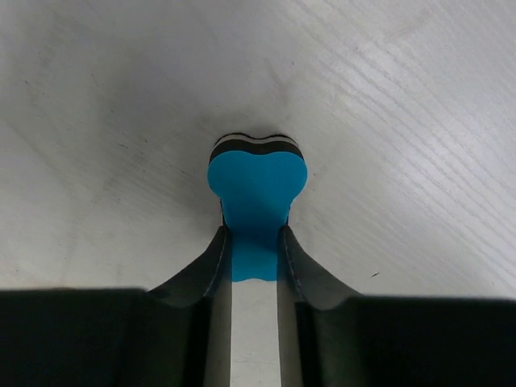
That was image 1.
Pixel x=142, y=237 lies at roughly 165 millimeters from the camera.
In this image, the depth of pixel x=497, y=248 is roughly 176 millimeters.
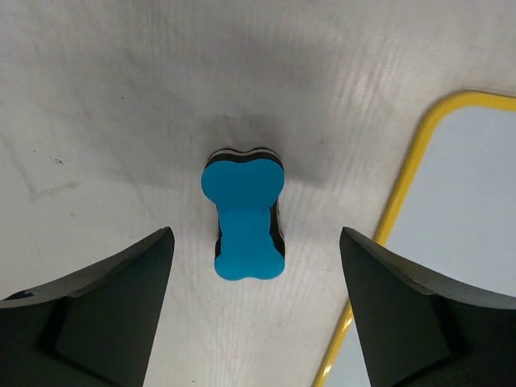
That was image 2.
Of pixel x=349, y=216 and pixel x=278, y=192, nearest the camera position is pixel x=278, y=192.
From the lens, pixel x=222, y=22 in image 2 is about 137 millimeters away.
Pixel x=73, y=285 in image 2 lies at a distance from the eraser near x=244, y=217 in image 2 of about 90 millimeters.
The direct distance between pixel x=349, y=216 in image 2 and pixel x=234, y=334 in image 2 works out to 125 millimeters.
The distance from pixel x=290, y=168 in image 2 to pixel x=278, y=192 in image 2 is 21 millimeters.
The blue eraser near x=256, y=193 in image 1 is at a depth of 133 millimeters.
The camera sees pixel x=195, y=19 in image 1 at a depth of 111 millimeters.
